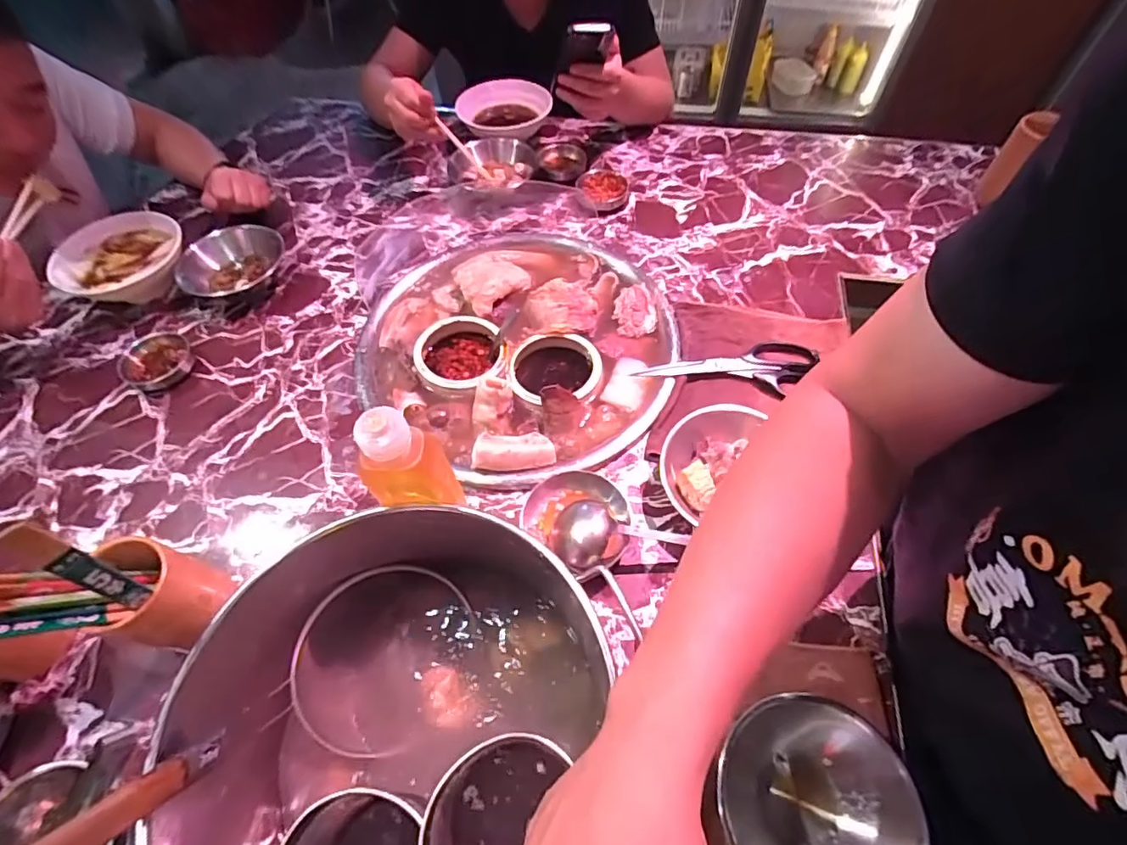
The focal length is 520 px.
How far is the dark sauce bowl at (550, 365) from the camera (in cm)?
70.7
